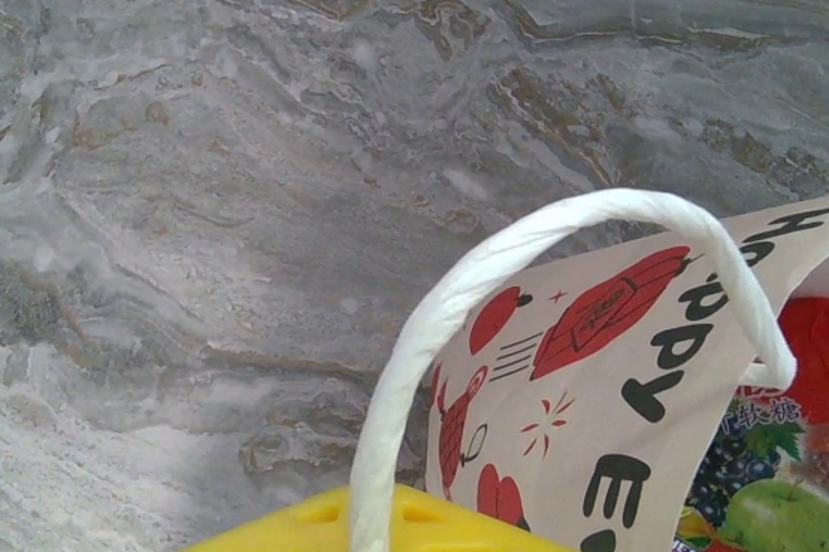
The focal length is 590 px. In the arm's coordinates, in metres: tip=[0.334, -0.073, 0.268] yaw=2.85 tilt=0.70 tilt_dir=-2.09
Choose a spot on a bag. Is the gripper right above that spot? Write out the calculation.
Bag: at (628, 384)
Spot straight below the gripper: (286, 455)
Offset right in the image ≈ 0.062 m
Offset up in the image ≈ 0.023 m
Image right, in the arm's axes = (cos(yaw), sin(yaw)) = (cos(2.85), sin(2.85)) = (-0.958, 0.287)
Image up, in the arm's axes = (-sin(yaw), cos(yaw)) = (-0.287, -0.958)
Move = offset right × image right + offset up × image up = 0.062 × (-0.958, 0.287) + 0.023 × (-0.287, -0.958) = (-0.066, -0.004) m
New position = tip + move = (0.334, -0.073) + (-0.066, -0.004) = (0.268, -0.077) m
Distance to move = √((-0.066)² + (-0.004)²) = 0.066 m
Lined up (within 0.02 m)? 0.066 ≥ 0.02, so no
